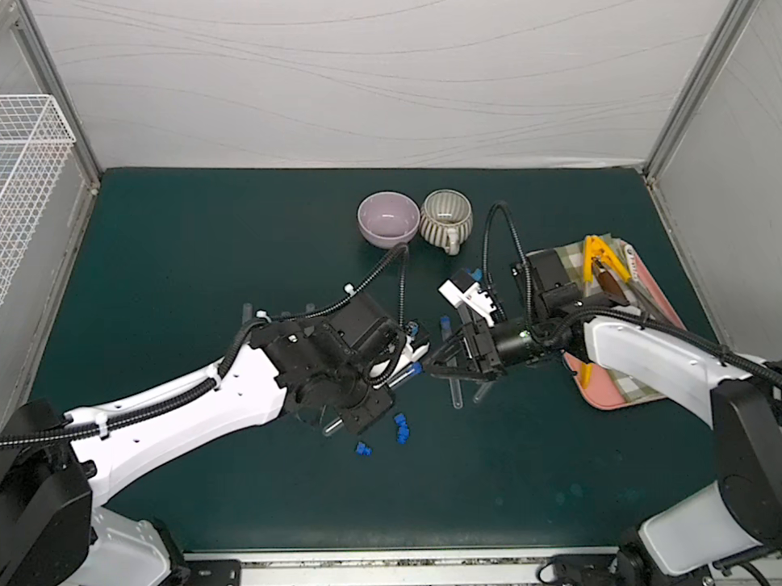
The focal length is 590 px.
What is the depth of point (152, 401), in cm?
47.5
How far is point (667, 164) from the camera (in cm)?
124.0
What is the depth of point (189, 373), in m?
0.515
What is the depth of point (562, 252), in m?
1.091
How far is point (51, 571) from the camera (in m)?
0.431
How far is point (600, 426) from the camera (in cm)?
90.4
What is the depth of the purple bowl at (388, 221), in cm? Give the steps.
True size ~ 11.7 cm
Endpoints: (356, 221), (419, 221)
Size in pixels = 419 - 356 = 63 px
Distance from the camera = focal length * true size / size in pixels = 590 * 11.7 / 63 = 109.6 cm
